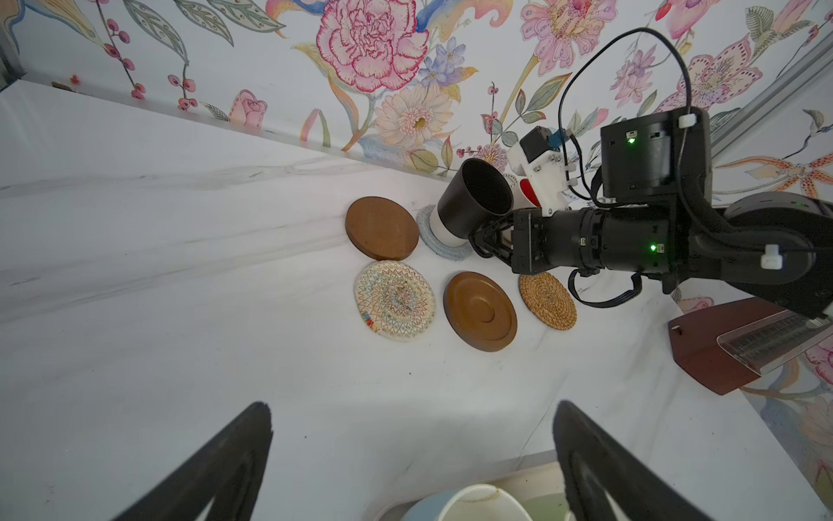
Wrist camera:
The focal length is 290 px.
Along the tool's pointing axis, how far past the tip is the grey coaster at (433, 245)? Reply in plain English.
That'd be 0.334m.

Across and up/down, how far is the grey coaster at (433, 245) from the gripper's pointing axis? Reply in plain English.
It's 0.032m right and 0.100m down in the gripper's frame.

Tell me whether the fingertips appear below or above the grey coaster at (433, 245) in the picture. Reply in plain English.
The fingertips appear below the grey coaster at (433, 245) in the picture.

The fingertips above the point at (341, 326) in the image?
No.

